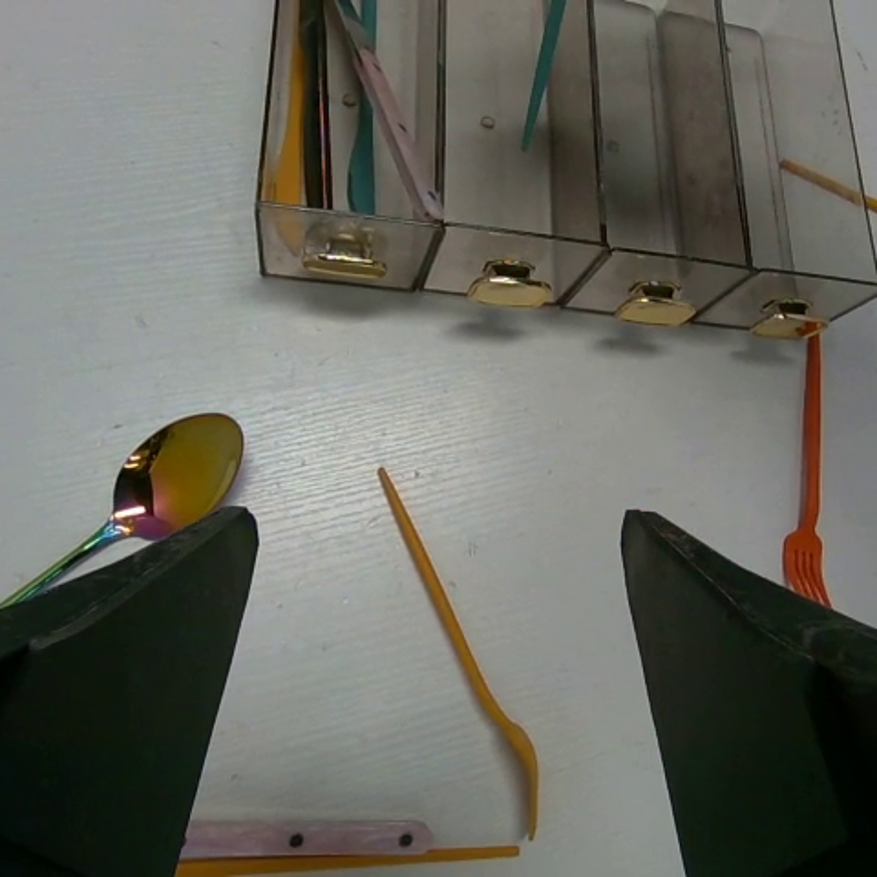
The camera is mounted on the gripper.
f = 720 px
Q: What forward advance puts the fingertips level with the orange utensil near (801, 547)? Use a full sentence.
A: Along the gripper's pointing direction, the orange utensil near (801, 547) lies ahead of the fingertips by 12.4 centimeters.
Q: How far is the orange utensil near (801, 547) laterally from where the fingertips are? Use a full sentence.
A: The horizontal offset in the image from the tool tip to the orange utensil near (801, 547) is 19.0 centimeters right.
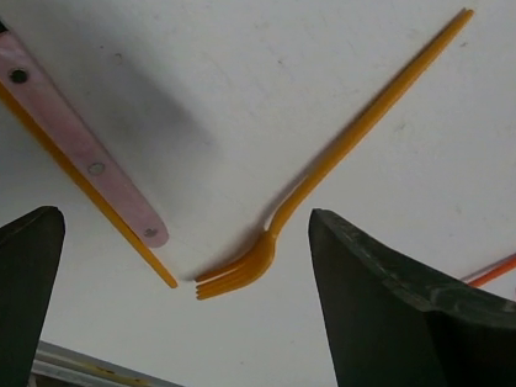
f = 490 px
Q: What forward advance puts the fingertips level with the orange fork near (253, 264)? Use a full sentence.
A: Along the gripper's pointing direction, the orange fork near (253, 264) lies ahead of the fingertips by 3.5 centimeters.
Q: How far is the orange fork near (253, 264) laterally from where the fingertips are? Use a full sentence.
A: The horizontal offset in the image from the tool tip to the orange fork near (253, 264) is 3.1 centimeters right.
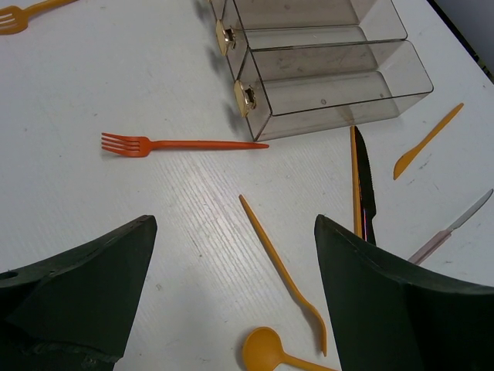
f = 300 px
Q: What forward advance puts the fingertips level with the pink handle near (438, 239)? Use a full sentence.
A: Along the gripper's pointing direction, the pink handle near (438, 239) lies ahead of the fingertips by 10.7 centimeters.
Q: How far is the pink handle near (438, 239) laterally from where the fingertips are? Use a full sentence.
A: The horizontal offset in the image from the tool tip to the pink handle near (438, 239) is 24.3 centimeters right.
